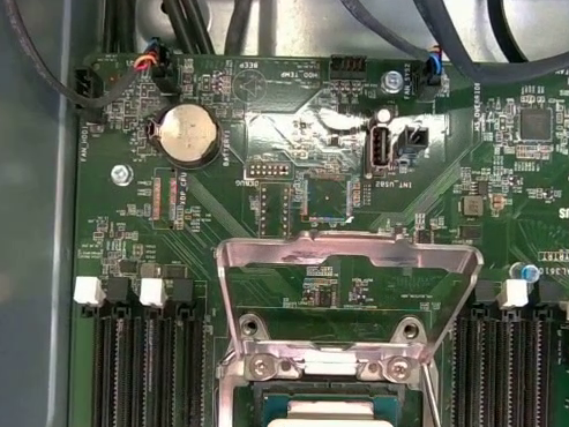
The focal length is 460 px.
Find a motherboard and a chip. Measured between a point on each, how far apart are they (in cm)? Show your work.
Motherboard: at (544, 177), depth ≈ 16.3 cm
Chip: at (533, 119), depth ≈ 16.2 cm
Difference across the image ≈ 2.1 cm
Depth difference = 16.3 − 16.2 = 0.1 cm
Distance = √(difference across the image² + depth difference²) = √(2.1² + 0.1²) = 2.1 cm
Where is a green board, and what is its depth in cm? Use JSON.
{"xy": [498, 184], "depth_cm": 16.2}
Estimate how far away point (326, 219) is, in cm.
16.2
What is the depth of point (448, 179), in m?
0.162
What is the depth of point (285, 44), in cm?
17.7
